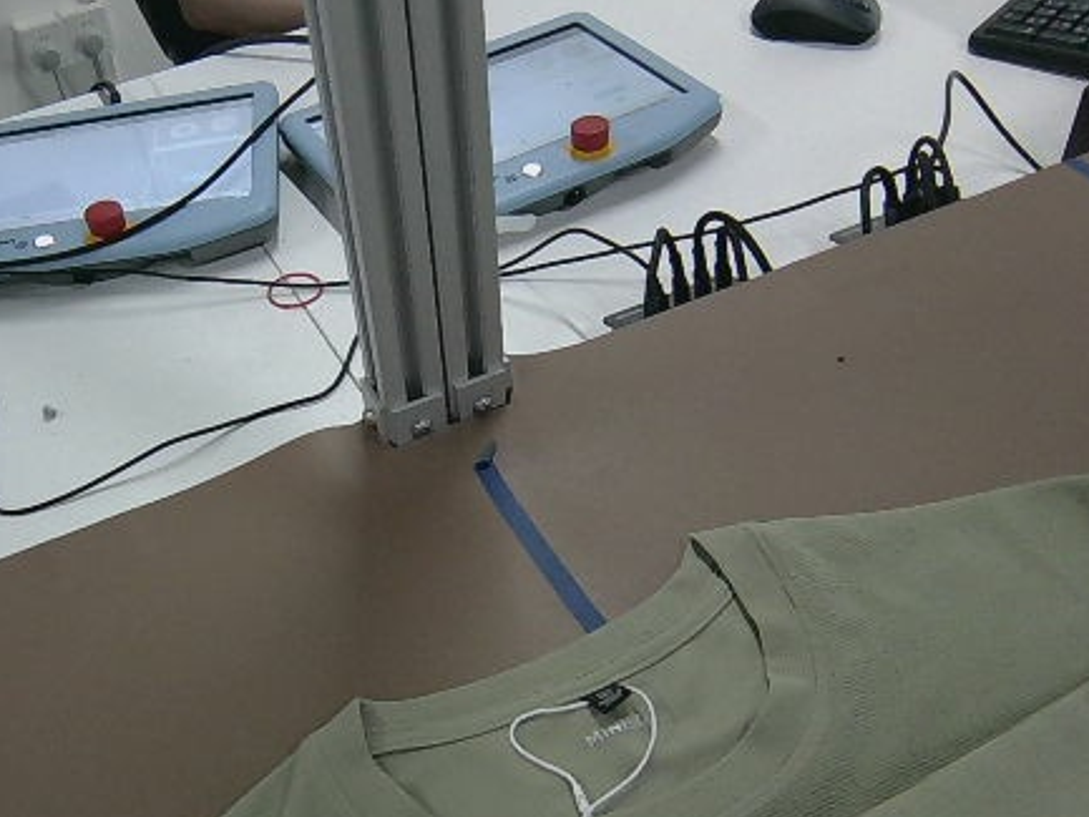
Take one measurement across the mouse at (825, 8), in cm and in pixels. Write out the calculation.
Actual size ≈ 10.0 cm
Edge pixels: (758, 3), (879, 13)
Size in the image = √((879 - 758)² + (13 - 3)²) = 121 px
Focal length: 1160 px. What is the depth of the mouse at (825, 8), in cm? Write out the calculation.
Distance = focal length · actual size / size in the image = 1160 · 10.0 / 121 = 95.9 cm
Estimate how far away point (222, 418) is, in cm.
75.8
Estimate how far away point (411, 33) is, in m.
0.427
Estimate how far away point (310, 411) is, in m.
0.753
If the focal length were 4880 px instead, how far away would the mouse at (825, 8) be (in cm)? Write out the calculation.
Distance = focal length · actual size / size in the image = 4880 · 10.0 / 121 = 403.3 cm
